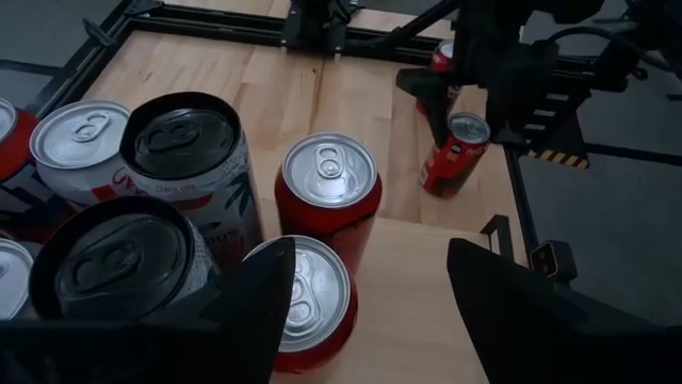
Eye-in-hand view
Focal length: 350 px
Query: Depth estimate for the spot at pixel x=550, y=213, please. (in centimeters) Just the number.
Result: 156
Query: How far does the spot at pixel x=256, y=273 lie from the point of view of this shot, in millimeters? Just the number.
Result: 78
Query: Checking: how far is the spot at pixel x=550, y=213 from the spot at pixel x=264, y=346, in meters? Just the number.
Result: 1.77
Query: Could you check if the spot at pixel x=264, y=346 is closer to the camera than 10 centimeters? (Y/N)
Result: Y.
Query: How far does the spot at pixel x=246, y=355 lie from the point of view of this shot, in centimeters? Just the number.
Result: 7
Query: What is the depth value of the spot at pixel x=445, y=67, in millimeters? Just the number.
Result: 520
